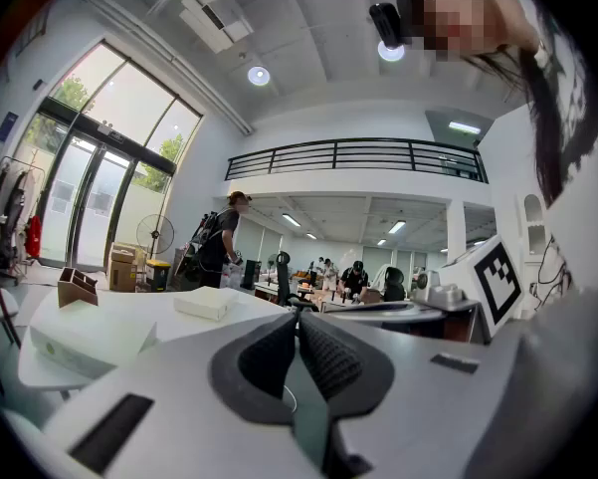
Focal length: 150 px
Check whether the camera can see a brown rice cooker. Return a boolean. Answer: False
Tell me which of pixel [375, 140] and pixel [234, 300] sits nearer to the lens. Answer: pixel [234, 300]
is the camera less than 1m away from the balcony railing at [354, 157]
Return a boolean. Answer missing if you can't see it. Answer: False
